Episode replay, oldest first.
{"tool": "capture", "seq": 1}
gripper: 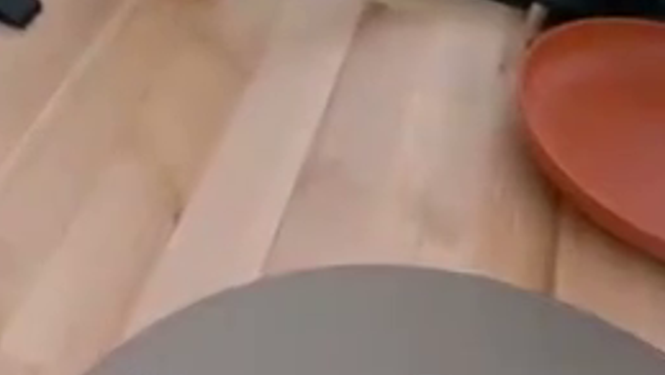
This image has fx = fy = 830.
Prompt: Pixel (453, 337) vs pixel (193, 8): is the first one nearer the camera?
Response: Yes.

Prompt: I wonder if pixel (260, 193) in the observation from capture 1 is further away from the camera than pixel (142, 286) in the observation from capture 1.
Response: Yes.

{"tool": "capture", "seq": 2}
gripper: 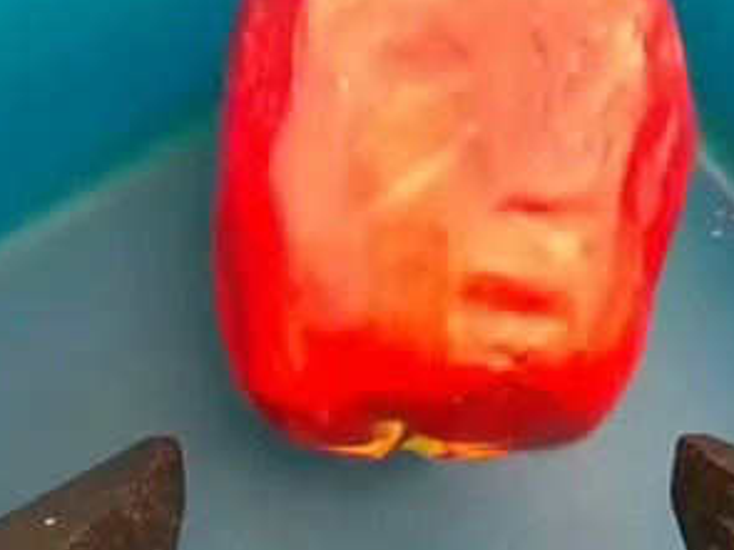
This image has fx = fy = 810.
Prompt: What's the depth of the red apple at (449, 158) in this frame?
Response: 10.5 centimeters.

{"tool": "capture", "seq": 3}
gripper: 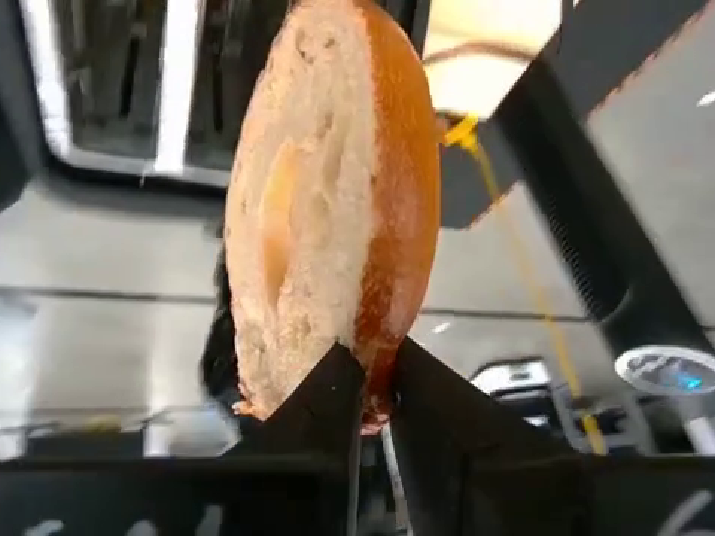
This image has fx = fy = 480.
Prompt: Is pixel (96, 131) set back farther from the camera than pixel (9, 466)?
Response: Yes.

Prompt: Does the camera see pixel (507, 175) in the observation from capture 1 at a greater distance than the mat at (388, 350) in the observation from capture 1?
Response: Yes.

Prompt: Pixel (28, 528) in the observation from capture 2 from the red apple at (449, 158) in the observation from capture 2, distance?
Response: The distance is about 6.5 centimeters.

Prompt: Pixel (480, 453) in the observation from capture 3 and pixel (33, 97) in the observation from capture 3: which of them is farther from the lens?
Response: Pixel (33, 97) in the observation from capture 3 is the more distant one.

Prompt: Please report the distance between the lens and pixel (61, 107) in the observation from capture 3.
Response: Roughly 16.4 centimeters from the viewpoint.

